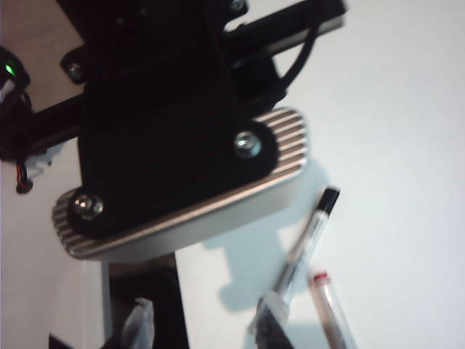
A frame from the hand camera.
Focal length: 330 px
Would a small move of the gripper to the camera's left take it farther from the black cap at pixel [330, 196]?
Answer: yes
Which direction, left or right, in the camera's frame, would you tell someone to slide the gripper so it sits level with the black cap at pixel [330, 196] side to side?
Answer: right
